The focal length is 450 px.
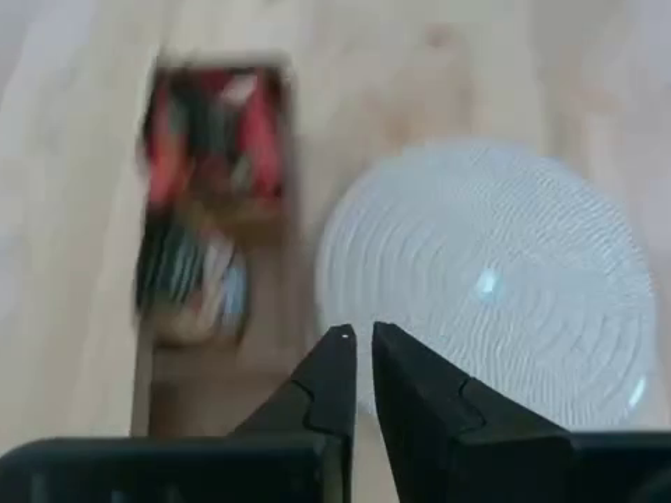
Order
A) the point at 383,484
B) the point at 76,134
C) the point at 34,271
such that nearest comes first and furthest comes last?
1. the point at 383,484
2. the point at 34,271
3. the point at 76,134

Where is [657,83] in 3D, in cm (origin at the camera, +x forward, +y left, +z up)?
(32.5, -22.5, 11.8)

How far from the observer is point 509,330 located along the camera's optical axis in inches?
9.97

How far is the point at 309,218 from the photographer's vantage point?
278 millimetres

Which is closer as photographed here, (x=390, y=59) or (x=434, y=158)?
(x=434, y=158)

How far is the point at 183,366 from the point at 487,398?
209mm

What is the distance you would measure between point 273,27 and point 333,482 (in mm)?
344

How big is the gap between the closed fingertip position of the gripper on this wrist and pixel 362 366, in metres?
0.140

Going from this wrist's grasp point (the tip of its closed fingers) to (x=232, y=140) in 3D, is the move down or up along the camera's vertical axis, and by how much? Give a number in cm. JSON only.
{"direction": "up", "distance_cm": 7.7}

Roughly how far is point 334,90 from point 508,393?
220 mm

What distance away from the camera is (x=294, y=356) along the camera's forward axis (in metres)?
0.249

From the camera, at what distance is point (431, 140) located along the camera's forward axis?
11.87 inches

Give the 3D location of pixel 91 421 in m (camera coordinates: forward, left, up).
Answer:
(0.233, 0.130, -0.090)

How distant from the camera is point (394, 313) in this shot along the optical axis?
9.99 inches

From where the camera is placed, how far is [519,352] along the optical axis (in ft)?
0.817

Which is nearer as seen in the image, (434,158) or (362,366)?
(362,366)

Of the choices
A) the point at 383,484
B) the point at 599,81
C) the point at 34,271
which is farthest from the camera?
the point at 599,81

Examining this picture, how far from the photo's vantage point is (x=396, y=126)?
30.5 cm

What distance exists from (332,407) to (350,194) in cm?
22.2

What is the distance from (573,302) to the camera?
26.1 centimetres

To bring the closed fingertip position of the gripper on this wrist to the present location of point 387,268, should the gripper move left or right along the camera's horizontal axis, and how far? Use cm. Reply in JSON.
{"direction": "right", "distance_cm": 2.4}

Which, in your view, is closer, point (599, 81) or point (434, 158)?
point (434, 158)

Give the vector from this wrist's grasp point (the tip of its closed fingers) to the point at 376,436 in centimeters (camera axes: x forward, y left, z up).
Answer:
(12.6, -1.6, -7.6)

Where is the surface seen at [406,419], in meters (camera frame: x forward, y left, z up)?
(0.079, -0.012, -0.029)

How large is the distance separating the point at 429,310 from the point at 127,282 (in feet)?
0.574

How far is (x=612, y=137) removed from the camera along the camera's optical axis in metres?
0.308
